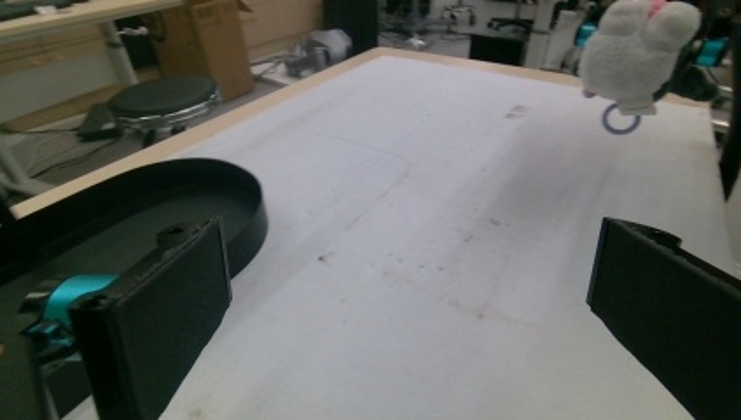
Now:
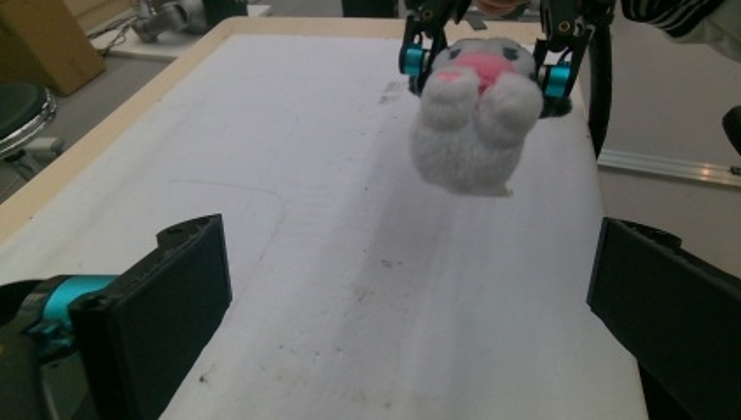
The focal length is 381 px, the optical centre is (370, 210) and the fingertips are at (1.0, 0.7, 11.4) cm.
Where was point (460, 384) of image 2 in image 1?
[553, 319]
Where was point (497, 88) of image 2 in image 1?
[663, 9]
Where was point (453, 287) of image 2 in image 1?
[558, 252]
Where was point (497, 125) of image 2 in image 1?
[659, 30]
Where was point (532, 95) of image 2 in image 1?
[693, 12]
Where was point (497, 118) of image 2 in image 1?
[660, 26]
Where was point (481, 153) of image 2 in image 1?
[642, 51]
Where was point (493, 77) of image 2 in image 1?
[660, 7]
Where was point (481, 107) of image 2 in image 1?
[649, 23]
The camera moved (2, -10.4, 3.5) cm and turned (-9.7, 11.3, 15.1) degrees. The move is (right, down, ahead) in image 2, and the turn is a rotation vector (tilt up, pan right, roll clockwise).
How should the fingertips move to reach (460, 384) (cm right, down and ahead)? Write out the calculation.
Same point in image 1: (553, 319)
Lens distortion: small
Corrected for the turn = (553, 319) rotated by (9.7, -11.3, -15.1) degrees = (477, 210)
Disparity in y = 210 - 384 = -174 px
Pixels from centre = 210 - 210 = 0 px
Depth = (focal length · move down - pixels from centre · move ahead) / disparity = (381 · (-10.4) - 0 · 3.5) / (-174) = (-3962.4 - 0) / (-174) = -3962.4 / (-174) = 22.8 cm
Right of the camera = (x - centre x) · depth / focal length = (460 - 370) · 22.8 / 381 = 5.4 cm
Down from the camera = (y - centre y) · depth / focal length = (384 - 210) · 22.8 / 381 = 10.4 cm
From the fingertips = (right, down, depth) - fingertips = (5.4, 10.4, 22.8) - (1.0, 0.7, 11.4) = (4.4, 9.7, 11.4) cm
Would closing now pinch that exact spot? no
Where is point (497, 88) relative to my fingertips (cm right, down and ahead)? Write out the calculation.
Same point in image 1: (663, 9)
Lens distortion: small
Corrected for the turn = (663, 9) rotated by (9.7, -11.3, -15.1) degrees = (517, -116)
Disparity in y = -116 - 88 = -204 px
Pixels from centre = -116 - 210 = -326 px
Depth = (focal length · move down - pixels from centre · move ahead) / disparity = (381 · (-10.4) - (-326) · 3.5) / (-204) = (-3962.4 - (-1141)) / (-204) = -2821.4 / (-204) = 13.8 cm
Right of the camera = (x - centre x) · depth / focal length = (497 - 370) · 13.8 / 381 = 4.6 cm
Down from the camera = (y - centre y) · depth / focal length = (88 - 210) · 13.8 / 381 = -4.4 cm
From the fingertips = (right, down, depth) - fingertips = (4.6, -4.4, 13.8) - (1.0, 0.7, 11.4) = (3.6, -5.1, 2.4) cm
Would closing now pinch that exact spot? no
